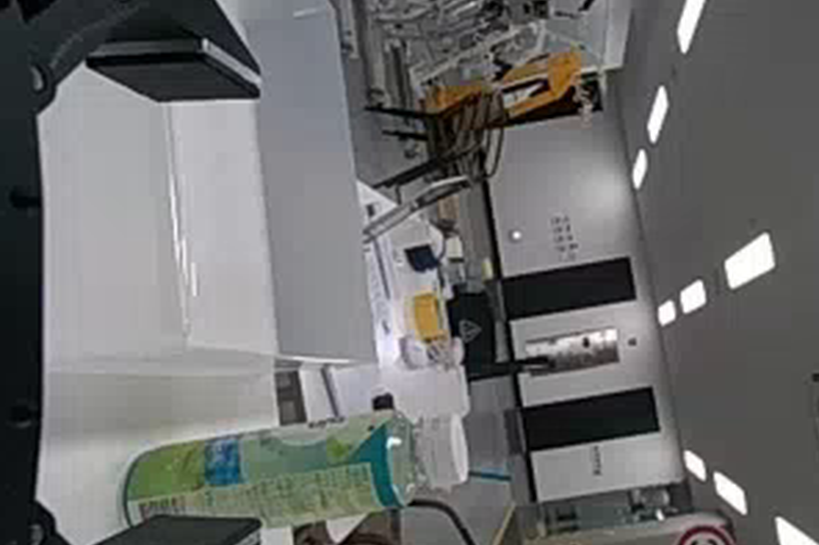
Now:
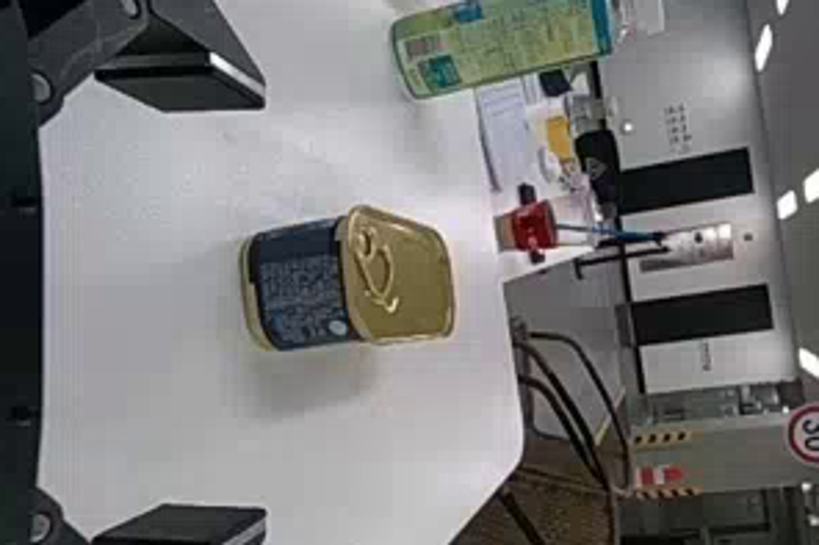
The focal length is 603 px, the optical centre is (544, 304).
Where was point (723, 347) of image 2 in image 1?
[613, 450]
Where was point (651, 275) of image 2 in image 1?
[541, 380]
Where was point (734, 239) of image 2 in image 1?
[619, 343]
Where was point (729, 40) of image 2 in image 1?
[608, 158]
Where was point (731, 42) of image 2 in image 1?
[611, 160]
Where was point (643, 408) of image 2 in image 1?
[536, 515]
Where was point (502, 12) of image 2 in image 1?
[264, 477]
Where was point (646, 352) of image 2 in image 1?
[537, 458]
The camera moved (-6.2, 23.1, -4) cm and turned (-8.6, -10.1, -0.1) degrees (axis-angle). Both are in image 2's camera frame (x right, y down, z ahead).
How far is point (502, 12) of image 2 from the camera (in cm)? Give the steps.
Same point in image 1: (264, 477)
Lens distortion: small
Corrected for the turn = (264, 477) rotated by (8.6, 10.1, 0.1) degrees = (391, 374)
Parallax in y = 374 − 12 = 362 px
Pixels from centre = 374 − 304 = 70 px
Depth = (focal length × move down − pixels from centre × move ahead) / parallax = (603 × 23.1 − 70 × (-4)) / 362 = (13929.3 − (-280)) / 362 = 14209.3 / 362 = 39.3 cm
